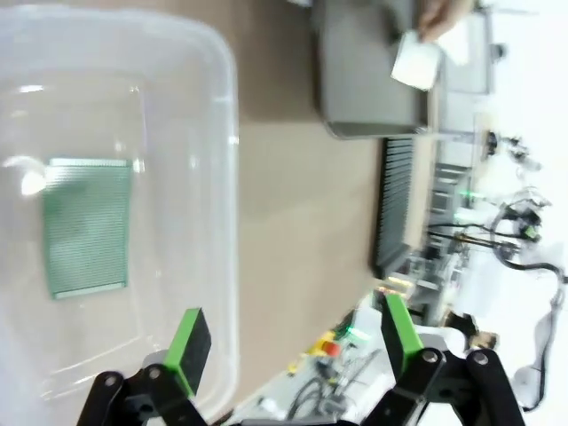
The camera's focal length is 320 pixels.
- Depth-wise, which is further back, the point at x=381, y=190 or the point at x=129, y=287?
- the point at x=381, y=190
- Estimate depth: the point at x=341, y=162. (in centimeters) Round it.
- about 54 cm
- Can you tell me whether the point at x=114, y=105 or the point at x=429, y=285 is closer to the camera?
- the point at x=114, y=105
- How much farther away does the point at x=540, y=151 sit than the point at x=327, y=293 in centimeters? Round it.
- about 250 cm
- Using depth, how far is the point at x=327, y=293 from the point at x=129, y=287 in centimeters? Round it.
- about 40 cm
- Now find how far the point at x=114, y=105 is from the point at x=540, y=151. (in centimeters) Round it.
- about 452 cm
